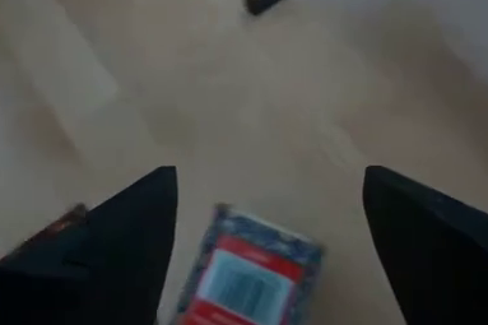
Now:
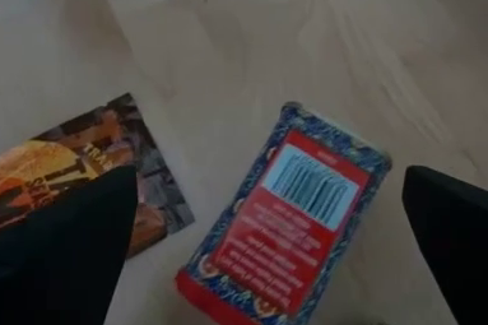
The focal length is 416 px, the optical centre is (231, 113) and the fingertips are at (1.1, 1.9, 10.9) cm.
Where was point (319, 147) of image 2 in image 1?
[249, 247]
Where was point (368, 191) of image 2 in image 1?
[305, 282]
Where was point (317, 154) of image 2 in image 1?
[248, 255]
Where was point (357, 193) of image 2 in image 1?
[291, 288]
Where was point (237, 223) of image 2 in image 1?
out of view
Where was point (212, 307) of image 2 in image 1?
out of view
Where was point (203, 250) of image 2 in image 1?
out of view
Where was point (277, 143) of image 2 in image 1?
[210, 248]
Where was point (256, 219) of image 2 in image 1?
out of view
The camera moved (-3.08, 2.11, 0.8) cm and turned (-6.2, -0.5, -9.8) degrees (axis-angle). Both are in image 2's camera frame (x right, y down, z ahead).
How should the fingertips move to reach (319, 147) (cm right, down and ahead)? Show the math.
Same point in image 1: (249, 247)
Lens distortion: small
Without the rotation = (249, 247) rotated by (6.2, 0.5, 9.8) degrees = (233, 200)
Disparity in x = 233 - 319 = -86 px
Pixels from centre = 233 - 231 = 2 px
Depth = (focal length · move right - pixels from centre · move ahead) / disparity = (416 · (-3.08) - 2 · 0.8) / (-86) = (-1281.28 - 1.6) / (-86) = -1282.88 / (-86) = 14.9 cm
Right of the camera = (x - centre x) · depth / focal length = (319 - 231) · 14.9 / 416 = 3.2 cm
Down from the camera = (y - centre y) · depth / focal length = (147 - 113) · 14.9 / 416 = 1.2 cm
From the fingertips = (right, down, depth) - fingertips = (3.2, 1.2, 14.9) - (1.1, 1.9, 10.9) = (2.1, -0.7, 4.0) cm
Would the fingertips close on that exact spot? no
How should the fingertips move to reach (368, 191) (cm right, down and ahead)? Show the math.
Same point in image 1: (305, 282)
Lens distortion: small
Without the rotation = (305, 282) rotated by (6.2, 0.5, 9.8) degrees = (281, 242)
Disparity in x = 281 - 368 = -87 px
Pixels from centre = 281 - 231 = 50 px
Depth = (focal length · move right - pixels from centre · move ahead) / disparity = (416 · (-3.08) - 50 · 0.8) / (-87) = (-1281.28 - 40) / (-87) = -1321.28 / (-87) = 15.2 cm
Right of the camera = (x - centre x) · depth / focal length = (368 - 231) · 15.2 / 416 = 5.0 cm
Down from the camera = (y - centre y) · depth / focal length = (191 - 113) · 15.2 / 416 = 2.8 cm
From the fingertips = (right, down, depth) - fingertips = (5.0, 2.8, 15.2) - (1.1, 1.9, 10.9) = (3.9, 0.9, 4.3) cm
Would the fingertips close on that exact spot? no
